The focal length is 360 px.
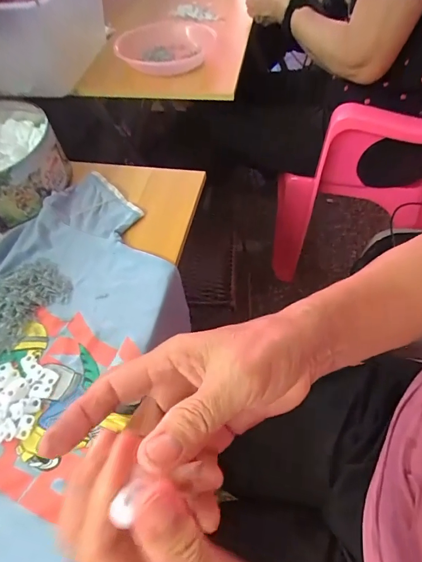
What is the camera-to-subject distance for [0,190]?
0.41 meters

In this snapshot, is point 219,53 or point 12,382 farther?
point 219,53

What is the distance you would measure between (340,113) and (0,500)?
70.0 centimetres

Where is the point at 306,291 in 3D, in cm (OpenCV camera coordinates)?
(26.7, 3.1, 102.3)

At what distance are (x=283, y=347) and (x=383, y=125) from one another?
56.5cm

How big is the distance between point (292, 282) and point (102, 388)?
879 millimetres

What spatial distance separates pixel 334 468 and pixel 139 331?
0.24m

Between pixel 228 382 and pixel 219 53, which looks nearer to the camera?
pixel 228 382

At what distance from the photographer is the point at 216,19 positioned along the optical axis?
0.87m

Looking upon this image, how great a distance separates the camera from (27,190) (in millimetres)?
431

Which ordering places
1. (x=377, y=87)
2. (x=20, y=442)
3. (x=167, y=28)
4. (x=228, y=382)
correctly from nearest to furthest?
(x=228, y=382), (x=20, y=442), (x=377, y=87), (x=167, y=28)

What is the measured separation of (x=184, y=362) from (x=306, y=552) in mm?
273

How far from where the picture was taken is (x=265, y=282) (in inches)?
41.18

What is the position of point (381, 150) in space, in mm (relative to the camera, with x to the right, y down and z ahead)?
(326, -249, 696)

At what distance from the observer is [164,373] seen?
0.682ft

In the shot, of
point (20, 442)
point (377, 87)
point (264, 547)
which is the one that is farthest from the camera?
point (377, 87)

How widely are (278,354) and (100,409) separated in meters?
0.10

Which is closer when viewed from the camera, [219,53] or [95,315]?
[95,315]

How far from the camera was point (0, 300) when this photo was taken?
14.57 inches

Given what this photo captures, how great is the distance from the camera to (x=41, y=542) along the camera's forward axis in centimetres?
25.4

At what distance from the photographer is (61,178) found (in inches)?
18.93

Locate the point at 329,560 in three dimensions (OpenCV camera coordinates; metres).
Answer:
(0.110, 0.260, 0.338)

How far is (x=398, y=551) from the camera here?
282 mm
